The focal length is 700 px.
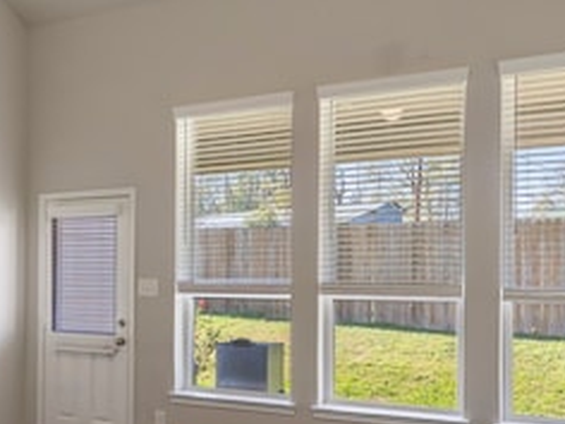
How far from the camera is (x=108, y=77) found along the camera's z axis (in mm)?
5176

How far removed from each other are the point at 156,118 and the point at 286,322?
1.71 m

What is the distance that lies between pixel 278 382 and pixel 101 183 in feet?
6.42

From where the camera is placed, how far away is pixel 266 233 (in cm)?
472

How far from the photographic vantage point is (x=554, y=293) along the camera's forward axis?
4.08 metres

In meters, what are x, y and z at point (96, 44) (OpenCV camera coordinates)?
(-1.42, -1.25, 5.24)

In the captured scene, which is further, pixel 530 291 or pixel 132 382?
pixel 132 382

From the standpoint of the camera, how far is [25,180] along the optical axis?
5373 mm

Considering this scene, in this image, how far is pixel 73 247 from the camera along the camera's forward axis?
5232 mm

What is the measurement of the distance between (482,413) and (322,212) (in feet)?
4.92

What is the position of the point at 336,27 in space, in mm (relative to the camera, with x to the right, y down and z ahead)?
(292, -1127, 4599)

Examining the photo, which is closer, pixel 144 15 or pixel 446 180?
pixel 446 180

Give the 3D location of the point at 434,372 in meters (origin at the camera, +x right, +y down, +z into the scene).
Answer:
(0.87, 0.96, 4.28)

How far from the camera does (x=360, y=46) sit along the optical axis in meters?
4.54

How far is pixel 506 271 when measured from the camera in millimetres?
4183

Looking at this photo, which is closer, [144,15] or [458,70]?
[458,70]

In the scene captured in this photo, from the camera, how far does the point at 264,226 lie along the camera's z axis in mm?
4733

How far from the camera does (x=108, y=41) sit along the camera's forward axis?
17.0 ft

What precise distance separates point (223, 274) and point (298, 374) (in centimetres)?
87

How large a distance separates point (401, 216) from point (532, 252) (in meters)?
0.74

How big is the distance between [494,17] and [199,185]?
2054mm
